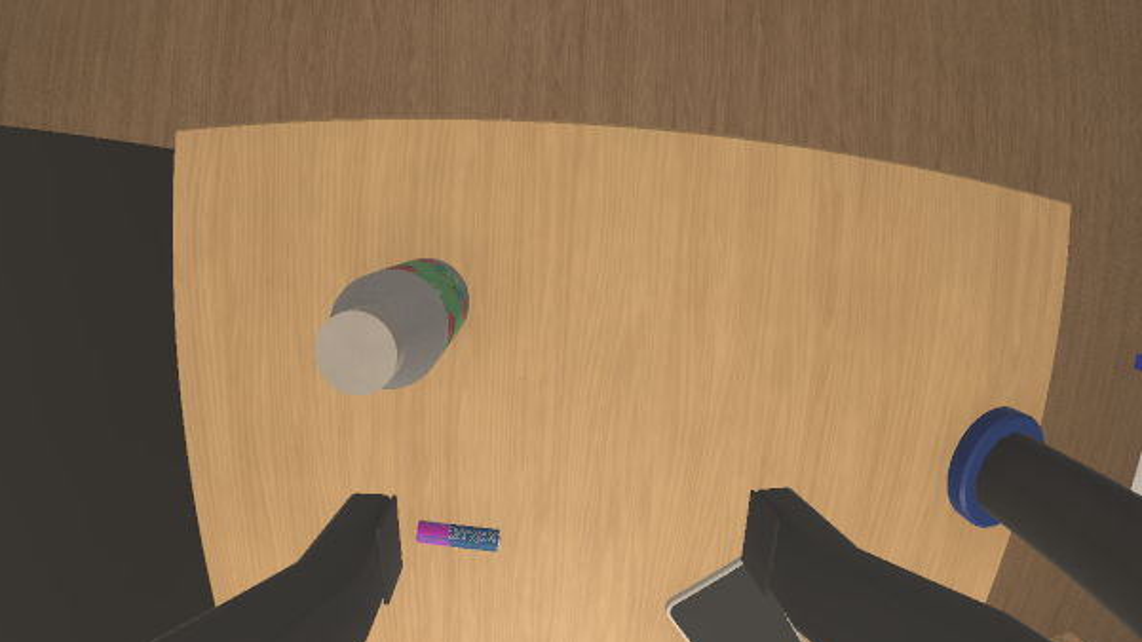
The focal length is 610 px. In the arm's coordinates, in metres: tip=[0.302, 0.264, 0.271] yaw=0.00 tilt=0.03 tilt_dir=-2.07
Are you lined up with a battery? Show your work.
Battery: pixel (458, 536)
Spot straight below the gripper: (552, 336)
Gap right in the picture ~ -0.055 m
Gap up in the picture ~ -0.120 m
Picture right, in the arm's axes = (cos(yaw), sin(yaw)) = (cos(0.00), sin(0.00)) = (1.000, 0.000)
Picture up, in the arm's axes = (-sin(yaw), cos(yaw)) = (0.000, 1.000)
Move = gap right * picture right + gap up * picture up = -0.055 * (1.000, 0.000) + (-0.120) * (0.000, 1.000) = (-0.055, -0.120) m
Goal = tip + move = (0.302, 0.264) + (-0.055, -0.120) = (0.247, 0.144) m
Distance to move = sqrt((-0.055)**2 + (-0.120)**2) = 0.132 m
Lined up (within 0.02 m)? 0.132 >= 0.02, so no
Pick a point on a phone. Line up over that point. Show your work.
Phone: pixel (740, 631)
Spot straight below the gripper: (552, 336)
Gap right in the picture ~ 0.134 m
Gap up in the picture ~ -0.206 m
Picture right, in the arm's axes = (cos(yaw), sin(yaw)) = (cos(0.00), sin(0.00)) = (1.000, 0.000)
Picture up, in the arm's axes = (-sin(yaw), cos(yaw)) = (0.000, 1.000)
Move = gap right * picture right + gap up * picture up = 0.134 * (1.000, 0.000) + (-0.206) * (0.000, 1.000) = (0.134, -0.206) m
Goal = tip + move = (0.302, 0.264) + (0.134, -0.206) = (0.436, 0.058) m
Distance to move = sqrt(0.134**2 + (-0.206)**2) = 0.246 m
Lined up before moving (within 0.02 m)? 0.246 >= 0.02, so no
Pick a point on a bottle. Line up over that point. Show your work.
Bottle: pixel (403, 327)
Spot straight below the gripper: (552, 336)
Gap right in the picture ~ -0.057 m
Gap up in the picture ~ 0.026 m
Picture right, in the arm's axes = (cos(yaw), sin(yaw)) = (cos(0.00), sin(0.00)) = (1.000, 0.000)
Picture up, in the arm's axes = (-sin(yaw), cos(yaw)) = (0.000, 1.000)
Move = gap right * picture right + gap up * picture up = -0.057 * (1.000, 0.000) + 0.026 * (0.000, 1.000) = (-0.057, 0.026) m
Goal = tip + move = (0.302, 0.264) + (-0.057, 0.026) = (0.245, 0.290) m
Distance to move = sqrt((-0.057)**2 + 0.026**2) = 0.063 m
Lined up before moving (within 0.02 m)? 0.063 >= 0.02, so no
